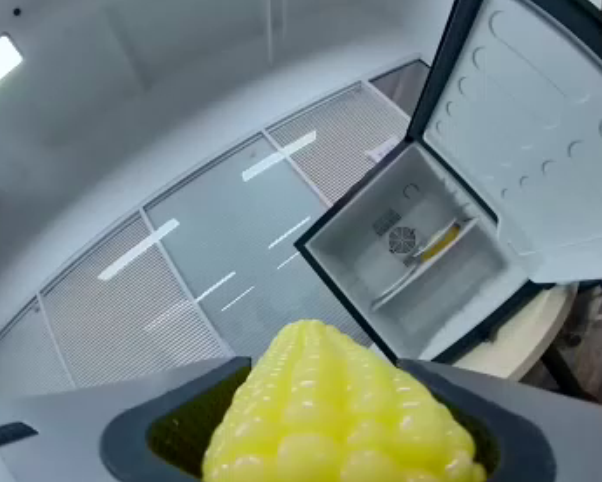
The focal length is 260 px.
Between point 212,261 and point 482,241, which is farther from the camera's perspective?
point 212,261

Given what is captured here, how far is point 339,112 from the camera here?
6.831ft

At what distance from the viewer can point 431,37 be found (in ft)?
7.184

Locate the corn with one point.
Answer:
(330, 465)

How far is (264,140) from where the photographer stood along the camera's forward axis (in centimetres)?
198.8

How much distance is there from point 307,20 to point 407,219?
2906 mm

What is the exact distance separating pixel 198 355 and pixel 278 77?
2.346 meters

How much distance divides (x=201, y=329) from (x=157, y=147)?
1478 millimetres

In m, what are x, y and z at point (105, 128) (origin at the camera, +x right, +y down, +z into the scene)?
(-1.810, -1.013, 2.029)

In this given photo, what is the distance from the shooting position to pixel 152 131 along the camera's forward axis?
2.020 meters

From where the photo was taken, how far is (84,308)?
160.6 cm

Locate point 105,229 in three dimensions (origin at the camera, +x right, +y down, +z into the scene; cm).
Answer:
(-147.7, -7.7, 176.3)

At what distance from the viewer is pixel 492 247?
586mm

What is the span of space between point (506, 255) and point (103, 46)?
2930 millimetres

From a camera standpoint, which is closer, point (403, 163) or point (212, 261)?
point (403, 163)

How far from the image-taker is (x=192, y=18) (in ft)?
6.102

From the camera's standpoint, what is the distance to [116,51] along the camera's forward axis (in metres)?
1.722

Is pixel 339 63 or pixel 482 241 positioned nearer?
pixel 482 241
